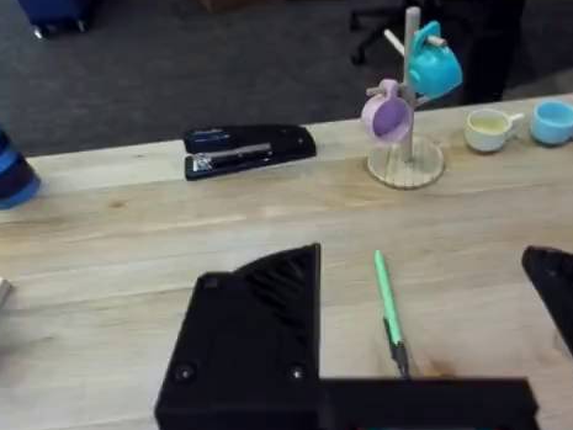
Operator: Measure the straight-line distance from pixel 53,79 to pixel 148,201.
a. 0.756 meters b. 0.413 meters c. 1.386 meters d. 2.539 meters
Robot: d.
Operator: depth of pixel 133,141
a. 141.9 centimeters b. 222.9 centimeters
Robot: b.
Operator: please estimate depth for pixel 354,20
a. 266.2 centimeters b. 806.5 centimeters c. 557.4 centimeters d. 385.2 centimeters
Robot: a.
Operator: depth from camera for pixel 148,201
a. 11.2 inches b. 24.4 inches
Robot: b.
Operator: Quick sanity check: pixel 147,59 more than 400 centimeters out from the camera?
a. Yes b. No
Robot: b.
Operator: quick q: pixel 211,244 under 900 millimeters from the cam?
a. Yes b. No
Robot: a.
